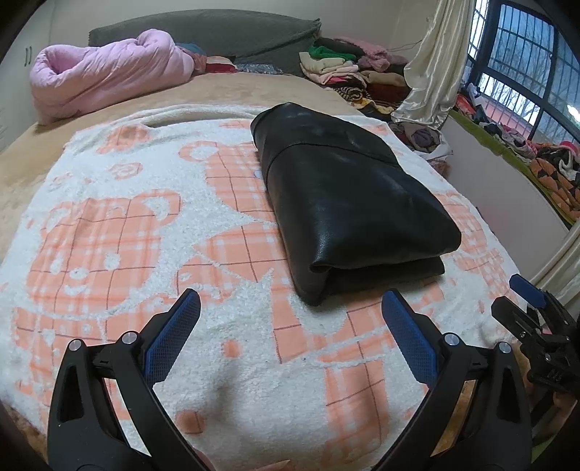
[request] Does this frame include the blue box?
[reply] No.
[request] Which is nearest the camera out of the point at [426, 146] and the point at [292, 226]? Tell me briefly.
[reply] The point at [292, 226].
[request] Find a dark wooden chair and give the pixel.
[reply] I can't answer that: there isn't a dark wooden chair in the photo.
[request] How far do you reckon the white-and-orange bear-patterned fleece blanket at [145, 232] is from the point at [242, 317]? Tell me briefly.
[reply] approx 15.4 centimeters
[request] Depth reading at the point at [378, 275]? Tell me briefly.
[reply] Depth: 22.7 centimeters.
